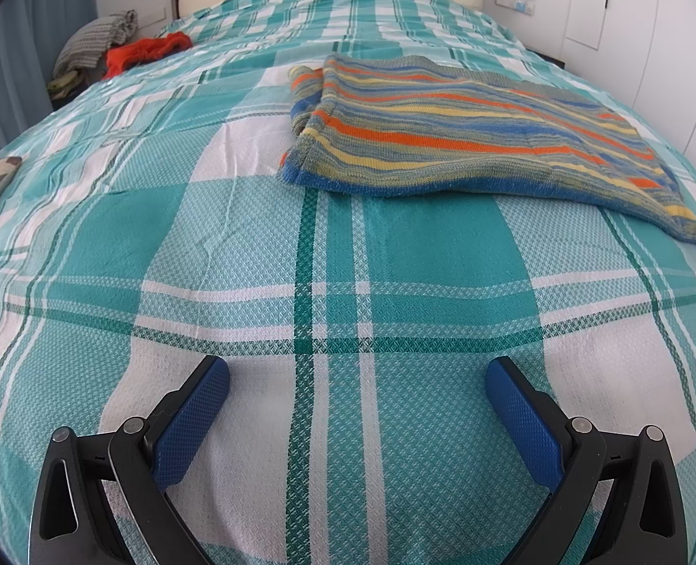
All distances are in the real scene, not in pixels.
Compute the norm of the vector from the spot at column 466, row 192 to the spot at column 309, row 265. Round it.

4in

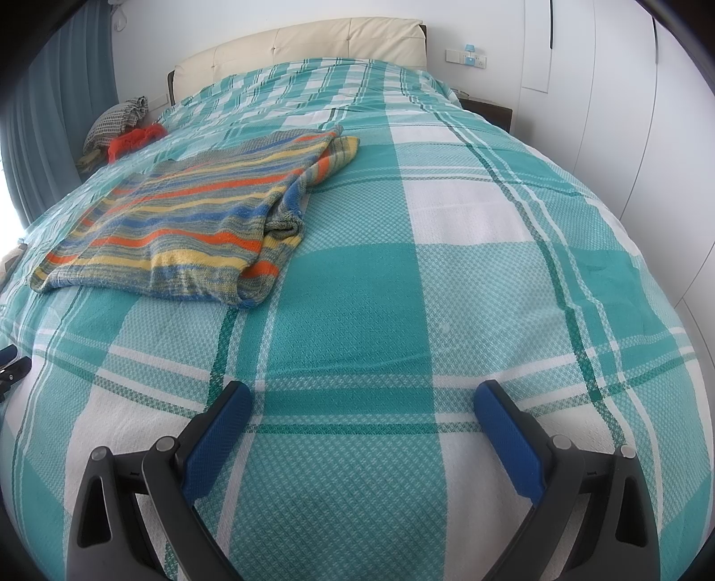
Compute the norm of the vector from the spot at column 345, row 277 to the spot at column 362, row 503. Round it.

4in

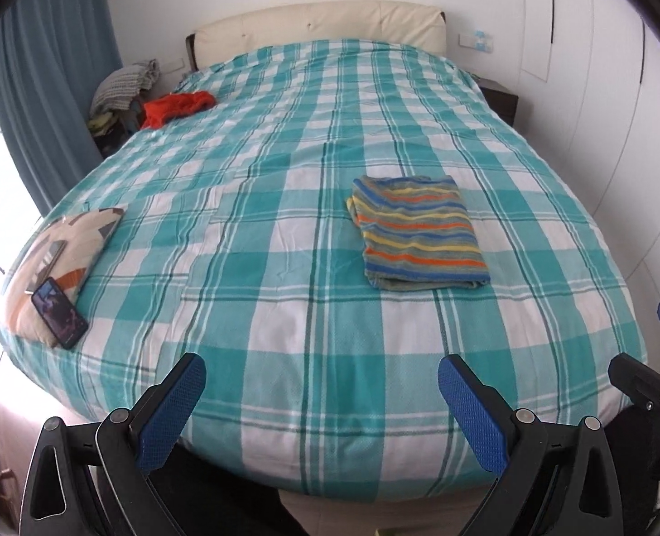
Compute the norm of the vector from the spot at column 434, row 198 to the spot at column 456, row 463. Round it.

17in

